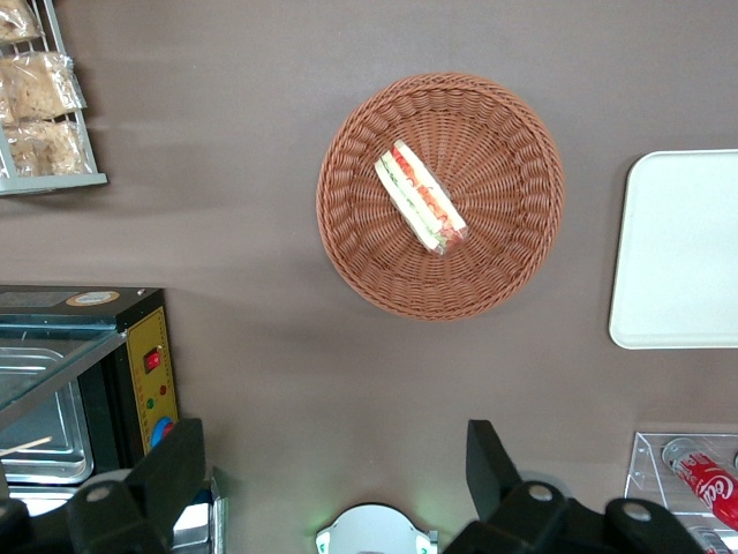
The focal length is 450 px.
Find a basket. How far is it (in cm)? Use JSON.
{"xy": [506, 242], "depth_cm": 57.9}
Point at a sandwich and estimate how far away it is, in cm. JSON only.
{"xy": [420, 200], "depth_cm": 48.8}
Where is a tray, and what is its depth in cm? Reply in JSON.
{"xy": [679, 248], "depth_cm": 58.6}
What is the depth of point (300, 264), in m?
0.619
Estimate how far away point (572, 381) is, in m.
0.648
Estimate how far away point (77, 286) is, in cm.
63.9
